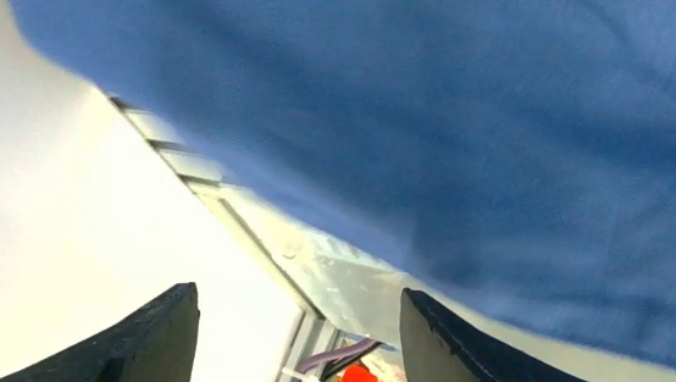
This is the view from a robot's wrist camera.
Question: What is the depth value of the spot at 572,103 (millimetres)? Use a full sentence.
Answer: The spot at 572,103 lies at roughly 125 mm from the camera.

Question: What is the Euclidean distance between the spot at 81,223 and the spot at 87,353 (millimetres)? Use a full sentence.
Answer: The distance separating the spot at 81,223 and the spot at 87,353 is roughly 149 mm.

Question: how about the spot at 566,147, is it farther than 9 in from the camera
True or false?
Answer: False.

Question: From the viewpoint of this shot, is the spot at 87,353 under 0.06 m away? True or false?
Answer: False.

